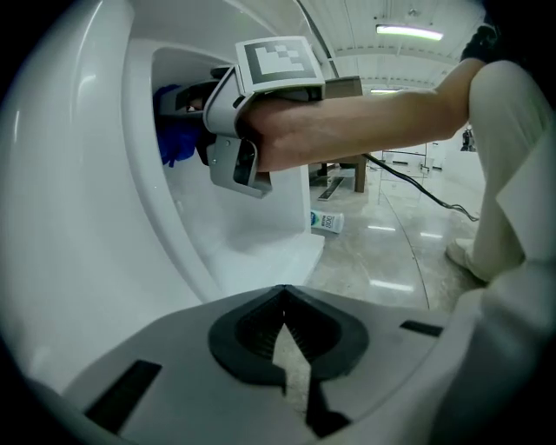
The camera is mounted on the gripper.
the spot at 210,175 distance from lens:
13 centimetres.
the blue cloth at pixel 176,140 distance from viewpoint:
13 centimetres.
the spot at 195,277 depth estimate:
10 centimetres.
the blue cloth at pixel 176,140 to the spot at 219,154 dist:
8 centimetres.
